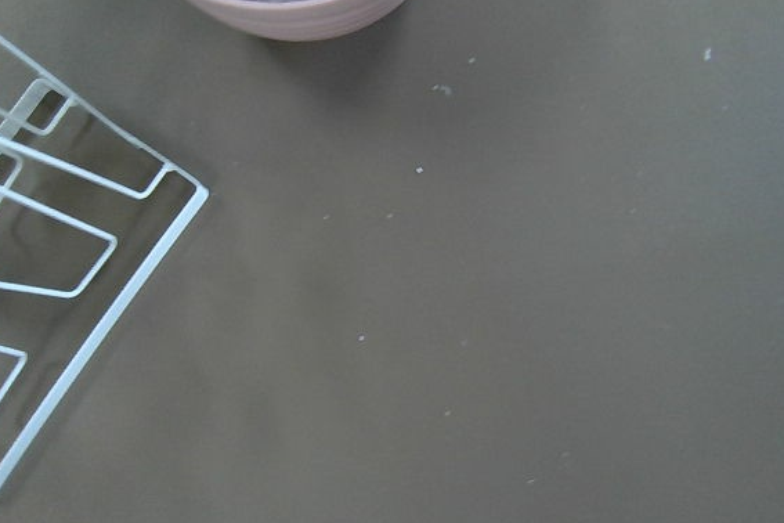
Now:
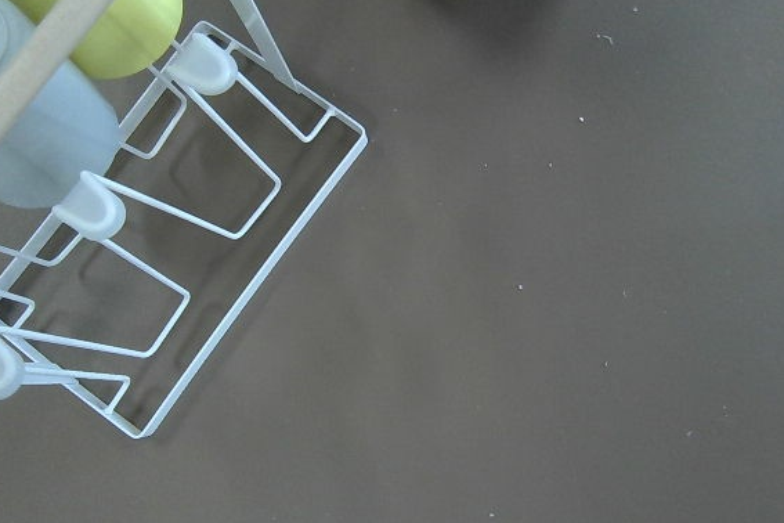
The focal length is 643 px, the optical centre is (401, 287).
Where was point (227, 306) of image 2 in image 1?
[66, 365]
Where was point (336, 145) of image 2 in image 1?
[176, 200]
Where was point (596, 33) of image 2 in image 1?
[433, 85]
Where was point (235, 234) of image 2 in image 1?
[71, 293]
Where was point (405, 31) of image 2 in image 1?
[247, 84]
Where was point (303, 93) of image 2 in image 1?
[143, 148]
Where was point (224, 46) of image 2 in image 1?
[62, 103]
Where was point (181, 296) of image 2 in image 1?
[16, 358]
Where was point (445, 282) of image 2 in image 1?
[285, 335]
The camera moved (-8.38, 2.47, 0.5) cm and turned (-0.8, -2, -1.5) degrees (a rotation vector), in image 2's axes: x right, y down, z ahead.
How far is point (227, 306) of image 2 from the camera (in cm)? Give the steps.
Same point in image 1: (66, 365)
Lens distortion: small
Without the rotation = (66, 365) rotated by (0.8, 2, 1.5) degrees = (93, 346)
Disparity in x = 93 - 227 = -134 px
Pixels from centre = 93 - 401 = -308 px
Depth = (focal length · move right - pixels from centre · move ahead) / disparity = (643 · (-8.38) - (-308) · 0.5) / (-134) = (-5388.34 - (-154)) / (-134) = -5234.34 / (-134) = 39.1 cm
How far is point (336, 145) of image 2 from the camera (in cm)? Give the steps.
Same point in image 1: (176, 200)
Lens distortion: small
Without the rotation = (176, 200) rotated by (0.8, 2, 1.5) degrees = (203, 186)
Disparity in x = 203 - 336 = -133 px
Pixels from centre = 203 - 401 = -198 px
Depth = (focal length · move right - pixels from centre · move ahead) / disparity = (643 · (-8.38) - (-198) · 0.5) / (-133) = (-5388.34 - (-99)) / (-133) = -5289.34 / (-133) = 39.8 cm
